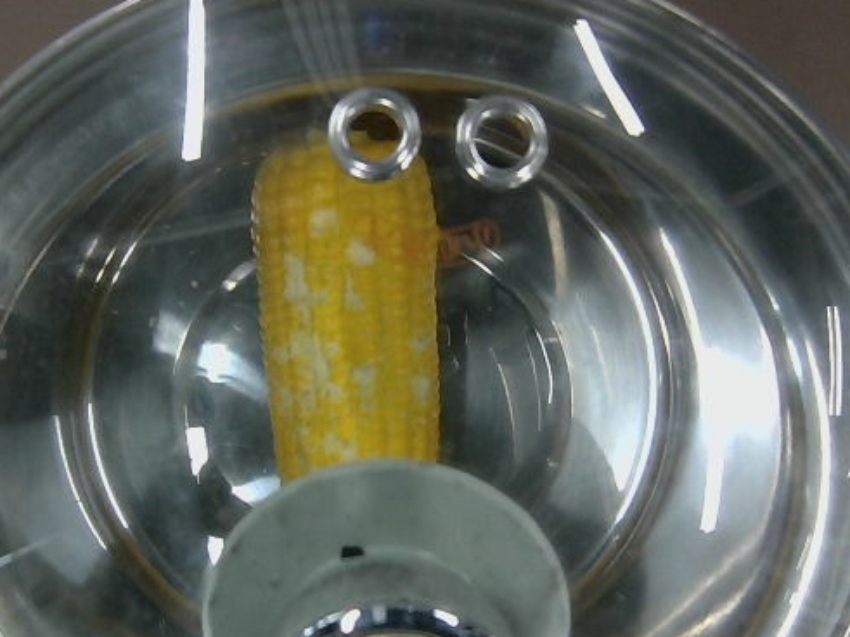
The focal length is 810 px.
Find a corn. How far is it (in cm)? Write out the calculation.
Location: (347, 246)
Endpoints: (260, 311), (434, 296)
Size in pixels = √((434 − 260)² + (311 − 296)²) = 175 px
True size ≈ 4.8 cm
Distance = focal length × true size ÷ size in pixels = 810 × 4.8 ÷ 175 = 22.2 cm
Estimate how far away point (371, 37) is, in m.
0.163
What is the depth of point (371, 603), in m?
0.131
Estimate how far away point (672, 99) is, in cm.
16.4
